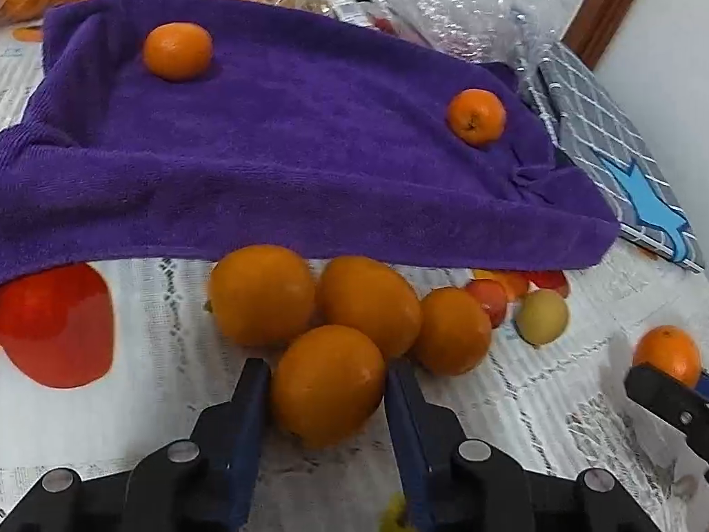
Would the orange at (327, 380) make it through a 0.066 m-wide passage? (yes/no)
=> Yes.
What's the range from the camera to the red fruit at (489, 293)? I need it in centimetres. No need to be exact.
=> About 17 cm.
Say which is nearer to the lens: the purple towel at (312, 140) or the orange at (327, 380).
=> The orange.
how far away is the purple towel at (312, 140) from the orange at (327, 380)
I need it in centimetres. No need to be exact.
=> About 15 cm.
